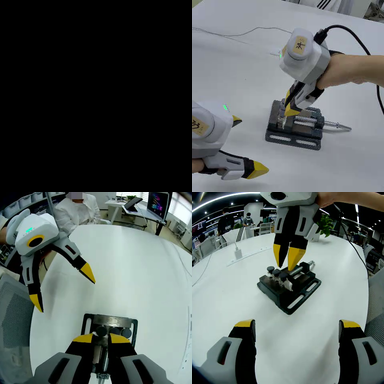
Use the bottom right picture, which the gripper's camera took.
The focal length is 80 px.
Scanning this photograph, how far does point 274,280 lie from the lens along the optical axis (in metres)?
0.192

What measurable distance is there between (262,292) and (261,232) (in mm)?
3228

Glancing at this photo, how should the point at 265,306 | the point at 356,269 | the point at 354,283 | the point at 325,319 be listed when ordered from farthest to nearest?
1. the point at 356,269
2. the point at 354,283
3. the point at 265,306
4. the point at 325,319

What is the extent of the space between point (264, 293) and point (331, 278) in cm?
23.3

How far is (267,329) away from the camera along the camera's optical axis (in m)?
0.155

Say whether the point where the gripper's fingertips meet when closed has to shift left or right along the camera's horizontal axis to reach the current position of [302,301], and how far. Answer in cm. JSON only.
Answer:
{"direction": "right", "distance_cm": 2.1}

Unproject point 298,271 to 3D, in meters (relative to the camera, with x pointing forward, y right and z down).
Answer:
(0.238, 0.030, -0.048)

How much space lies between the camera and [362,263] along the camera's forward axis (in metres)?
0.419

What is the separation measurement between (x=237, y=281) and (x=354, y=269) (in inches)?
21.33

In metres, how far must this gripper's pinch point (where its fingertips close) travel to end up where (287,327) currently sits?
0.053

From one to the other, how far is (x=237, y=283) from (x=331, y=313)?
29.4cm

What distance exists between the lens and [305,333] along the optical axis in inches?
5.87

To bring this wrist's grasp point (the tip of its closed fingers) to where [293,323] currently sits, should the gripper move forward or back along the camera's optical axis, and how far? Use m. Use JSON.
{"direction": "forward", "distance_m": 0.050}

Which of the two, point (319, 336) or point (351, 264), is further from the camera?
point (351, 264)

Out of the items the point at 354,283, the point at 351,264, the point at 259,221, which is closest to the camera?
the point at 354,283

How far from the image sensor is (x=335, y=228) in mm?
1342

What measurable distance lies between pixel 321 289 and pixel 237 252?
1.392ft

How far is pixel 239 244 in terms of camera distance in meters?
0.630

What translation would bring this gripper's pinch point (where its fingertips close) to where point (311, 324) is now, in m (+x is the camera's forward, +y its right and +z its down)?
(0.046, 0.033, 0.024)

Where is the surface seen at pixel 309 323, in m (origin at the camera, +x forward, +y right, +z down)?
(0.165, 0.045, 0.076)

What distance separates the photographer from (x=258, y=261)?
14.28 inches

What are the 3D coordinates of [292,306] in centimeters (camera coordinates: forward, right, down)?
(19.5, 1.0, 4.3)

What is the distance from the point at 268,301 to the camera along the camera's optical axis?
0.207 meters

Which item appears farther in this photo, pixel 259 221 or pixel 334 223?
pixel 259 221

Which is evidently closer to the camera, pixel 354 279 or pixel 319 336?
pixel 319 336

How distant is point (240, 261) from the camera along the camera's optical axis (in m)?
0.367

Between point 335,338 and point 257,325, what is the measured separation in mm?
166
